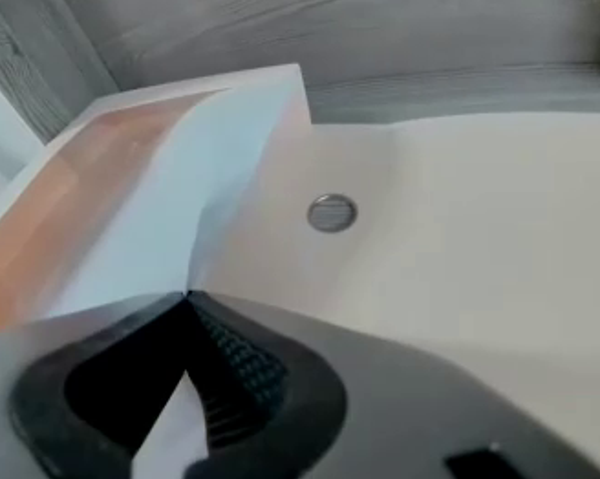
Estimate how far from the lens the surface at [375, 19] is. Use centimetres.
19.7cm

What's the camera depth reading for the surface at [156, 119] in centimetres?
19.9cm

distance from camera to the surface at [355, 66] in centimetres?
23.7cm

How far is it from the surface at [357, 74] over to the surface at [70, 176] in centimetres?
28.3cm

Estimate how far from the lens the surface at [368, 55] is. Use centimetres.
22.7cm

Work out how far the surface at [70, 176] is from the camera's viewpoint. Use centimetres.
17.4cm

